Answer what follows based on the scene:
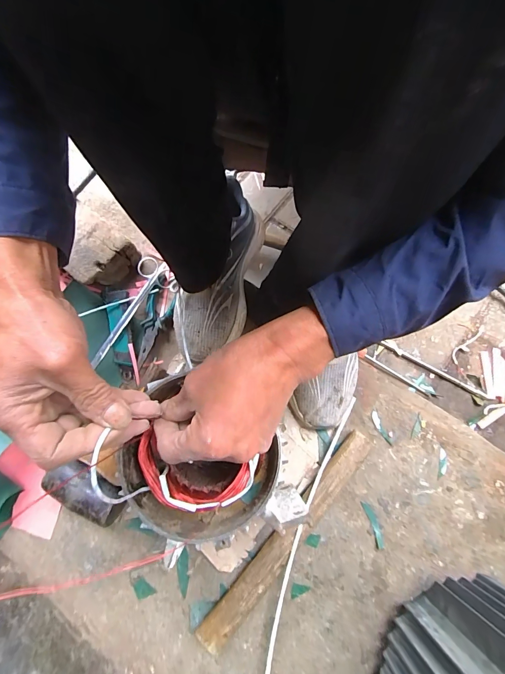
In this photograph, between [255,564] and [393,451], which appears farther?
[393,451]

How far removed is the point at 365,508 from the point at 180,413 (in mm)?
328

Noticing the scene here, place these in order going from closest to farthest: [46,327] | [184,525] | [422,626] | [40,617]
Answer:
1. [46,327]
2. [184,525]
3. [422,626]
4. [40,617]

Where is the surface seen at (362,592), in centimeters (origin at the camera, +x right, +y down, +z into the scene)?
(14.2, 32.9, 42.0)

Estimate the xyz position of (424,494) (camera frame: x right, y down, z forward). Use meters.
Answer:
(0.239, 0.218, 0.453)

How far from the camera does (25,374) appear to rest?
20.7cm

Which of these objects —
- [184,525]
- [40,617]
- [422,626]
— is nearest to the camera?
[184,525]

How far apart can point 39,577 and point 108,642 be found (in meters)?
0.125

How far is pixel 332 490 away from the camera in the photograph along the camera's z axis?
434mm

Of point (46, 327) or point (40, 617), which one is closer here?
point (46, 327)

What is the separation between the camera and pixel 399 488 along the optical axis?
45.4 centimetres

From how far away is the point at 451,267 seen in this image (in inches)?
8.77

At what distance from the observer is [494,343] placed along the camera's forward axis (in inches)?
26.57

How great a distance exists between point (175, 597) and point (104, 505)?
155 mm

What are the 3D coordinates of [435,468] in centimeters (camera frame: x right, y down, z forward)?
(25.9, 18.6, 46.1)

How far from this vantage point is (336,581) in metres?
0.425

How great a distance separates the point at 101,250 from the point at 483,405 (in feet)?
2.433

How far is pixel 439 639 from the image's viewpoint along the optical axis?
0.336 m

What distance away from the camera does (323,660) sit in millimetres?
402

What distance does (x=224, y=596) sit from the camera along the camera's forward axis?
410 millimetres

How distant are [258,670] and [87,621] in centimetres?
22.9

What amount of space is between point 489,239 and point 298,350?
14.9cm

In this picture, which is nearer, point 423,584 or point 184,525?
point 184,525
